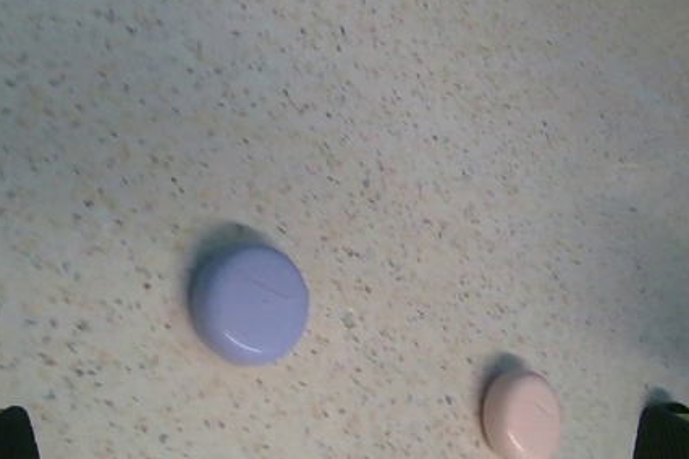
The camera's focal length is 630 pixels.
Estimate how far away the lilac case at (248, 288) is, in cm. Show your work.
Actual size: about 4.8 cm
Edges: (248, 241), (248, 364)
Apparent size = 364 - 241 = 123 px
Distance = focal length * actual size / apparent size = 630 * 4.8 / 123 = 24.6 cm
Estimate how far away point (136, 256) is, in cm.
24.5
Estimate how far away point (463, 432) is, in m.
0.32
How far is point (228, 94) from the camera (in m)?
0.29
